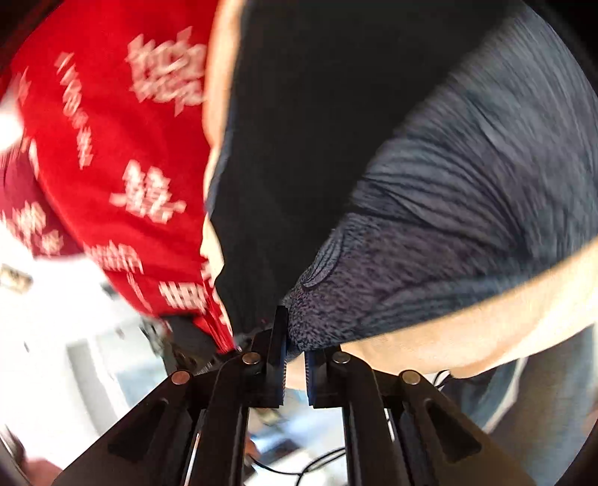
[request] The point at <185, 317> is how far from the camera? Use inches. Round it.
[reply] 51 in.
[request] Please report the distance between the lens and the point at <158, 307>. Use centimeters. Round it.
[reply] 116 cm.
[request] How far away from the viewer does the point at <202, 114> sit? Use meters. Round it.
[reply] 0.37 m.
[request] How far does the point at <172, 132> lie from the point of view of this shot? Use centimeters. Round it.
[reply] 38 cm.
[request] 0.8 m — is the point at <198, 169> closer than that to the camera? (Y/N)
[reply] Y.
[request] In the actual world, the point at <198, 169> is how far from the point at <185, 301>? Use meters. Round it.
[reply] 0.88 m.
